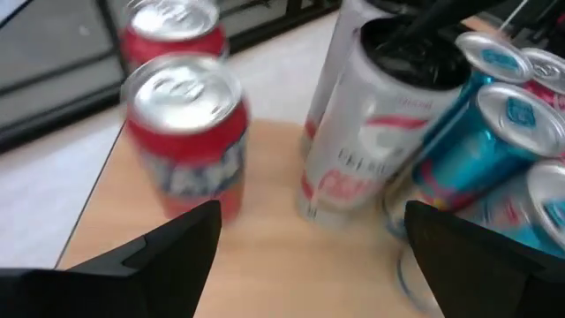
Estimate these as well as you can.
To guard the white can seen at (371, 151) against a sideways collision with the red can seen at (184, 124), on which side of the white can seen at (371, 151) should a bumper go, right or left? left
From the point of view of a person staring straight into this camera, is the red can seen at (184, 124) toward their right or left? right
